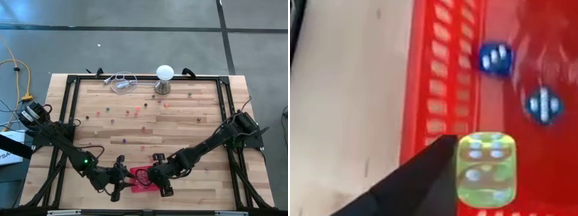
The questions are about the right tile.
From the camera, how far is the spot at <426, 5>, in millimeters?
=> 151 millimeters.
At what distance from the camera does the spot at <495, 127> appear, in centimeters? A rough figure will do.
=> 19 centimeters.
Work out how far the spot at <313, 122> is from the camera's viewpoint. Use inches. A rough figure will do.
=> 9 inches.
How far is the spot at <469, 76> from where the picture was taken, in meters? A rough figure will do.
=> 0.19 meters.
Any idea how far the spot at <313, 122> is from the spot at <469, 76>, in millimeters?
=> 84 millimeters.
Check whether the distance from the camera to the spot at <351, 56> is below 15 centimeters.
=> No.
